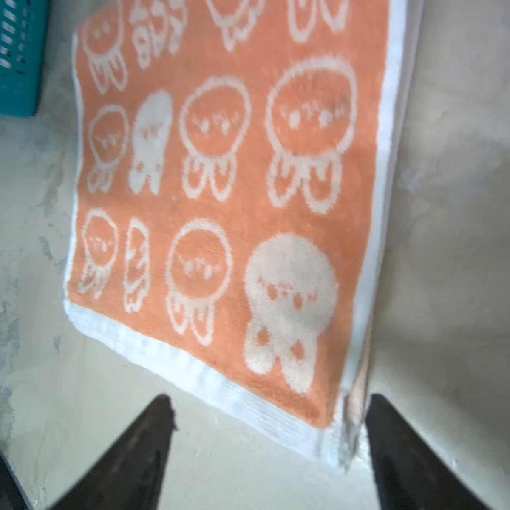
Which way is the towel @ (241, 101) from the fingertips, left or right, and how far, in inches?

left 0.5

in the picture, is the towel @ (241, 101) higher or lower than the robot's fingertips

higher

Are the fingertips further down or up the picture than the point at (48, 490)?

up

